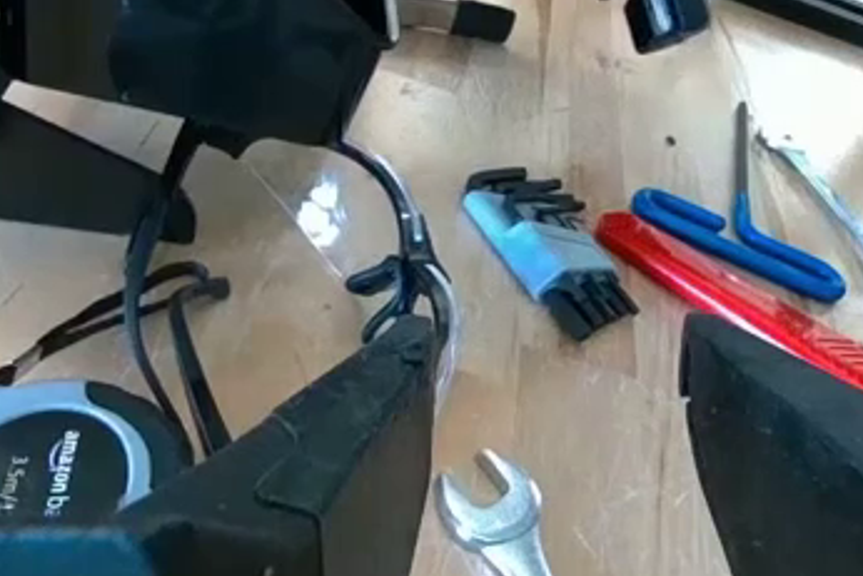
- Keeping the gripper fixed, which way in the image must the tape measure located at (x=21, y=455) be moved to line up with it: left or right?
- Right.
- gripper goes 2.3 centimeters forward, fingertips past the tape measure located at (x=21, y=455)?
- No.
